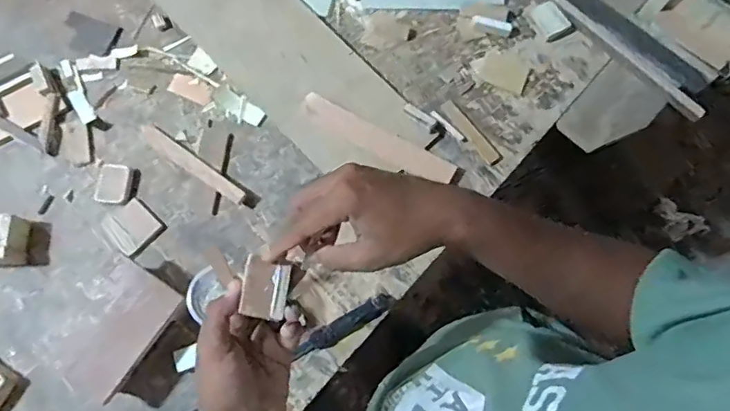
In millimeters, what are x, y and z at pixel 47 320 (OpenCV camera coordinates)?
(-401, 144, 677)

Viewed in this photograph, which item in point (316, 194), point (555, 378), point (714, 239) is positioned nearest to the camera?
point (555, 378)

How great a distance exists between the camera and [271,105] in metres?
0.756

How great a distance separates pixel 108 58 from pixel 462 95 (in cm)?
52.0

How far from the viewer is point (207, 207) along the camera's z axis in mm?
734

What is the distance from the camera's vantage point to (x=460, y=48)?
2.630ft

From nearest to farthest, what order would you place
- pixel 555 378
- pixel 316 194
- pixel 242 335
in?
pixel 555 378 → pixel 316 194 → pixel 242 335

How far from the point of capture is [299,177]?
73.8 centimetres

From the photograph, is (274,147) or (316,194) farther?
(274,147)

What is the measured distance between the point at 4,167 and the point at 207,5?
363 millimetres

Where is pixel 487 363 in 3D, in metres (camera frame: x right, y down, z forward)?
(0.097, 0.124, 0.422)

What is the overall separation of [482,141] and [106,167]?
20.42 inches

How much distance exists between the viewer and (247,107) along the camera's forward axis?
0.767 m

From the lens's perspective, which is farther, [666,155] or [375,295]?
[666,155]

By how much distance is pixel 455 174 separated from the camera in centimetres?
73.5

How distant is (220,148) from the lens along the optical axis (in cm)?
75.7

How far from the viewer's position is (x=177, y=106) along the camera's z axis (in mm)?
772

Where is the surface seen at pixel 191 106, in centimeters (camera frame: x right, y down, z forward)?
(-24.9, -14.2, 77.2)

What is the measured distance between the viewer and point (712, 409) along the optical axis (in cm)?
25.3

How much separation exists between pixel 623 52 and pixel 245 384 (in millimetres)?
707

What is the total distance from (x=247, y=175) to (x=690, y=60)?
2.102 ft

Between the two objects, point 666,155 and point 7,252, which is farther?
point 666,155

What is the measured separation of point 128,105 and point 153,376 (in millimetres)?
379
